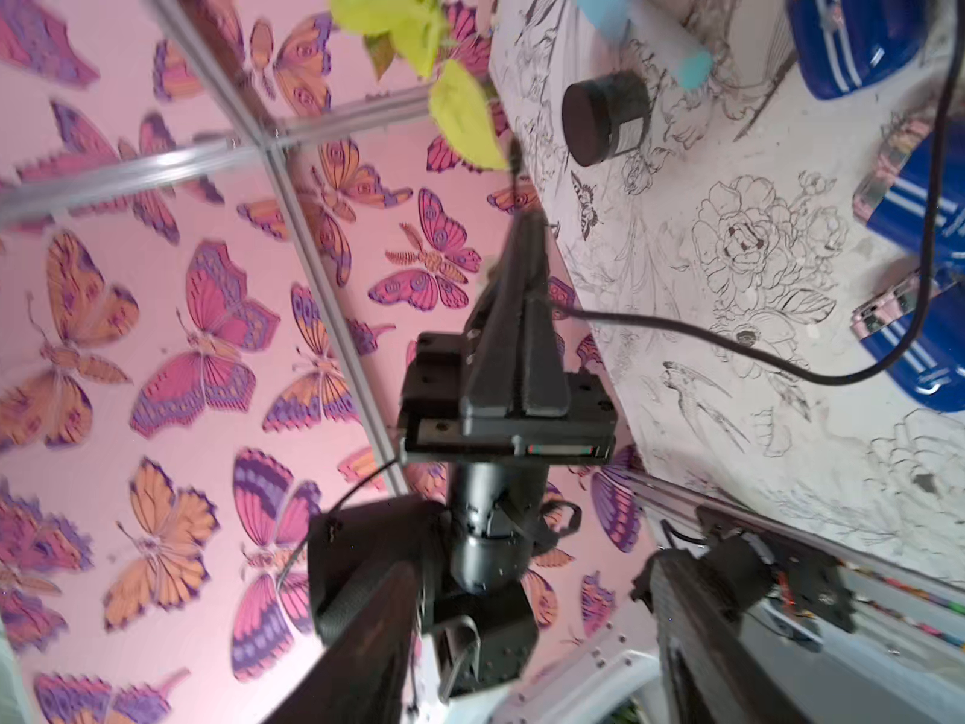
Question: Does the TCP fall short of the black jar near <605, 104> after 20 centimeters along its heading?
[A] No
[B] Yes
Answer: [B] Yes

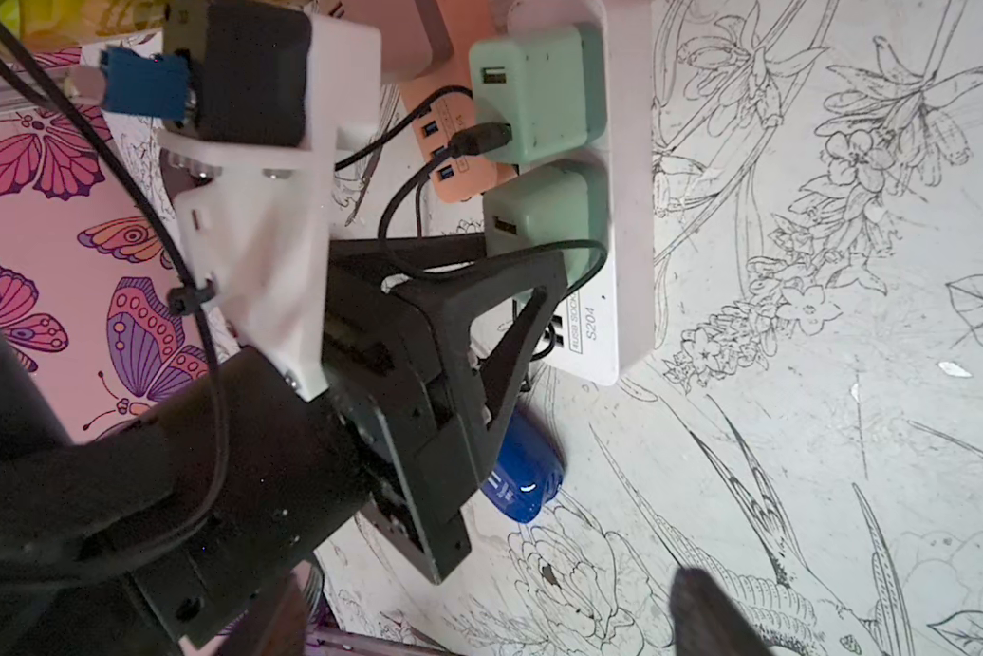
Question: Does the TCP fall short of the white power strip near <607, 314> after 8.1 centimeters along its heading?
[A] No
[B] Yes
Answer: [B] Yes

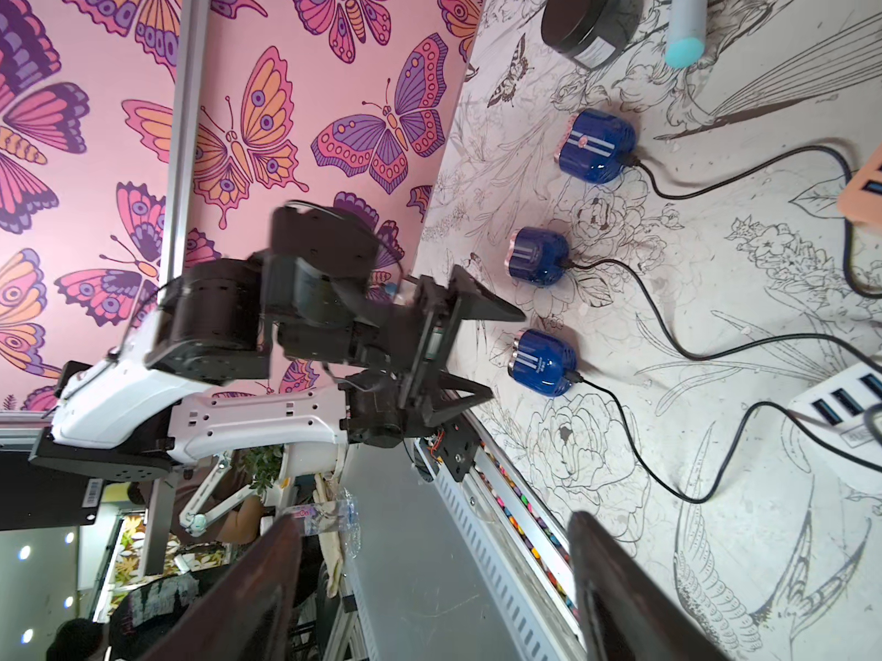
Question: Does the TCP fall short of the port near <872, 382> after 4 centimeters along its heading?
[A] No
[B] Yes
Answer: [B] Yes

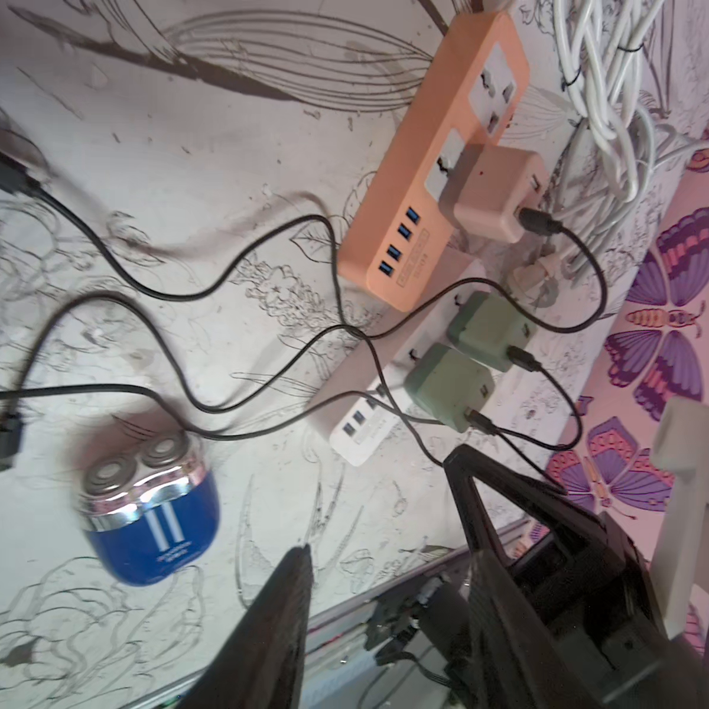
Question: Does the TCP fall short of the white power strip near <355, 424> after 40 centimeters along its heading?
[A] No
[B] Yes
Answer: [A] No

